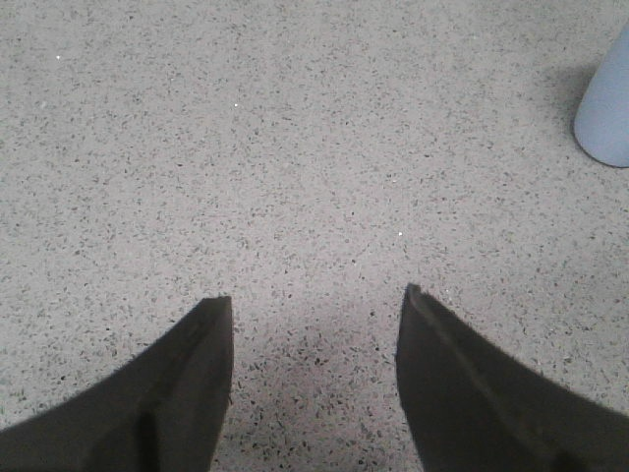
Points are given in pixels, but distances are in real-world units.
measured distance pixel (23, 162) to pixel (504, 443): 0.325 m
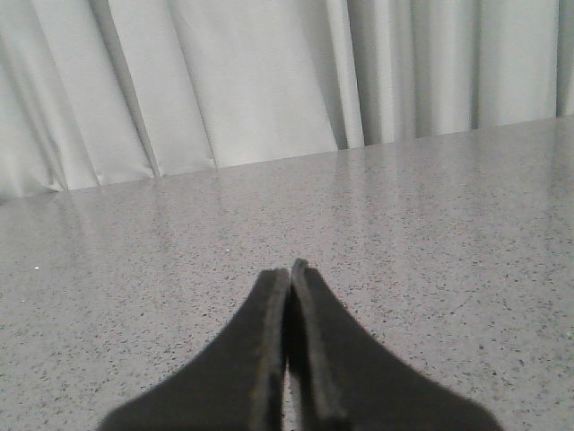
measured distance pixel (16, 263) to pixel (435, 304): 0.395 m
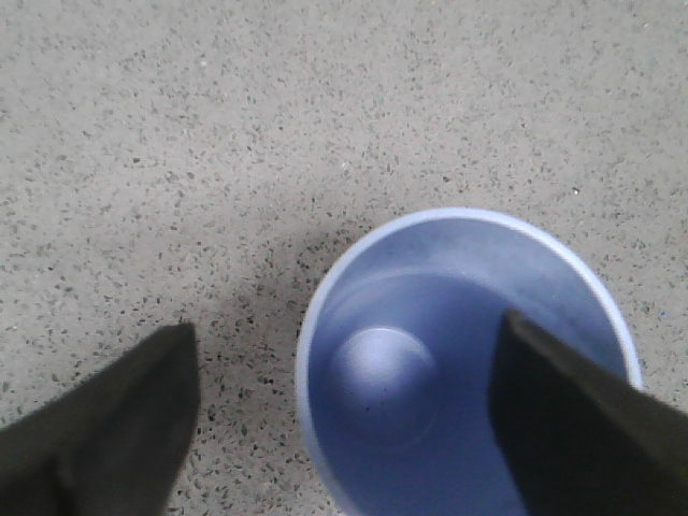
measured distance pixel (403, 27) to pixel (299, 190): 0.107 m
